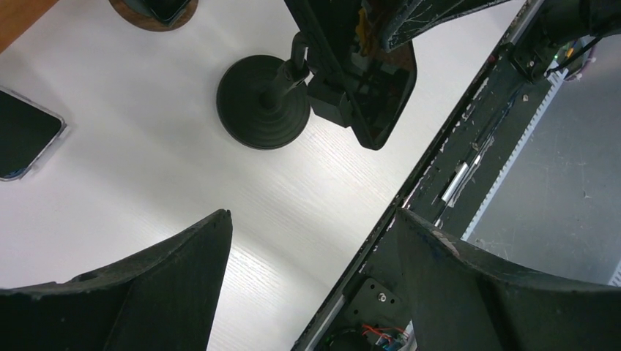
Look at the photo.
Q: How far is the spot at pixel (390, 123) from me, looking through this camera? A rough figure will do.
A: 9in
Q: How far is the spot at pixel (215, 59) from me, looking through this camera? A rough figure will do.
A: 14in
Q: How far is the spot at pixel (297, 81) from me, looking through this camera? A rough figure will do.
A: 10in
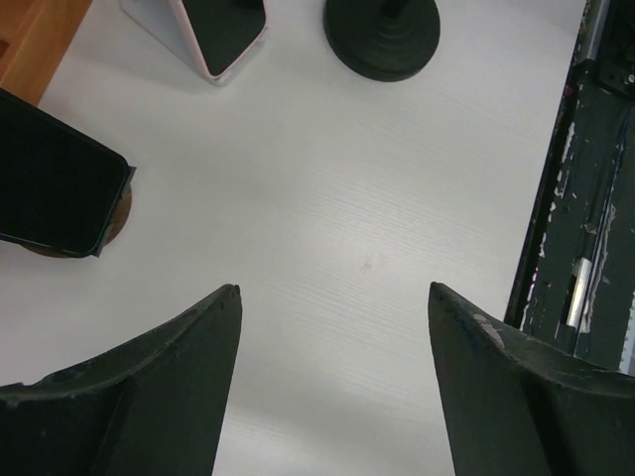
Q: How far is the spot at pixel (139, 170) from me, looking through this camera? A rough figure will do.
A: 14in
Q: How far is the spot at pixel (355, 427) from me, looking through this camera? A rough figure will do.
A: 14in
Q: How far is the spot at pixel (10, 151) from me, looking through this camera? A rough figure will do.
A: 9in
